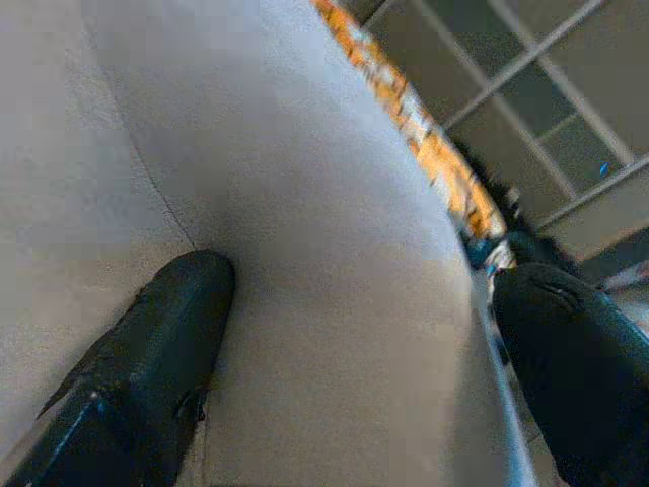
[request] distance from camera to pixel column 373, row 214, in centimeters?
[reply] about 9.5 centimeters
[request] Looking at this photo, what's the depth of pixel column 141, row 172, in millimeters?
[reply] about 105 millimeters
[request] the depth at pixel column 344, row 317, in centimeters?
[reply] about 8.6 centimeters
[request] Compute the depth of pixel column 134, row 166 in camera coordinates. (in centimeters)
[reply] about 10.5 centimeters
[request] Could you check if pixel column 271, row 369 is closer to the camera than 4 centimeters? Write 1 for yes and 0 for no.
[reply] 0
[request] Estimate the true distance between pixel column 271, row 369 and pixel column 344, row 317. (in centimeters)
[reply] about 1.8 centimeters
